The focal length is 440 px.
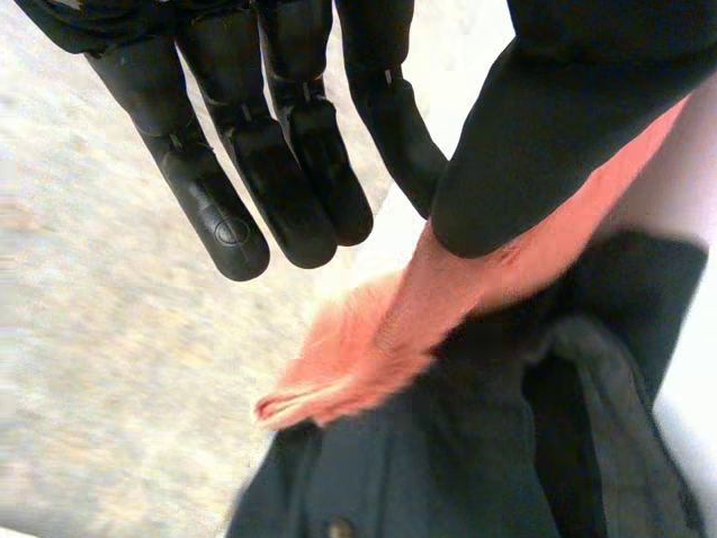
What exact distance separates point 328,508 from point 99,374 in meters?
0.441

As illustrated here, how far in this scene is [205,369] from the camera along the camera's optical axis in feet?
1.976

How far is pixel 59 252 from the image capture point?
0.542 metres

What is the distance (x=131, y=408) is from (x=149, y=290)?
15.2cm

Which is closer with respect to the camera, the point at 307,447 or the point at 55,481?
the point at 307,447

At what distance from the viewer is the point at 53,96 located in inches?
21.54

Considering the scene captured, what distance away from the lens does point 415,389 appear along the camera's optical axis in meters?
0.246

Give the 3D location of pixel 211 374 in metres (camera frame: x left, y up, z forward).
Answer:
(0.202, -0.145, 0.605)

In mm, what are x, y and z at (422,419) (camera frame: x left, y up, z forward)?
(-34, -80, 234)

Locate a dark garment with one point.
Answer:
(448, 450)

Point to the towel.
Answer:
(381, 338)

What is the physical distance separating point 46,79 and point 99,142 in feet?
0.304

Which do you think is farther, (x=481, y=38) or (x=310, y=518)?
(x=481, y=38)

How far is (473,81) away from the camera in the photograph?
0.652m

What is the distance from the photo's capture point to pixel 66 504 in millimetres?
533

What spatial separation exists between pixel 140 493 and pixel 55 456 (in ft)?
0.365

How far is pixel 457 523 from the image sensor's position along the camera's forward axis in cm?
20.0

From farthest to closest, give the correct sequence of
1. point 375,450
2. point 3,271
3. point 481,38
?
point 481,38, point 3,271, point 375,450

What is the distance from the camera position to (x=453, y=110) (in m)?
0.668
